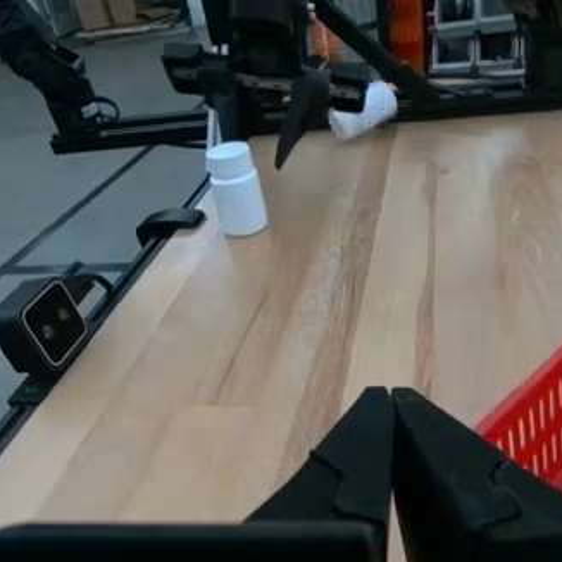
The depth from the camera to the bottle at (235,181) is 45.3 cm.
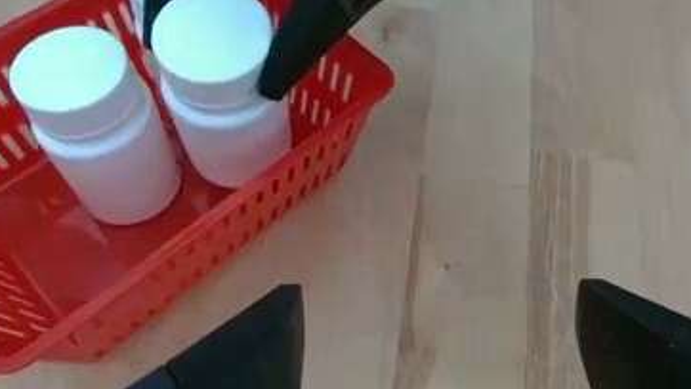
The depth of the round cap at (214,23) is 18.5 cm.
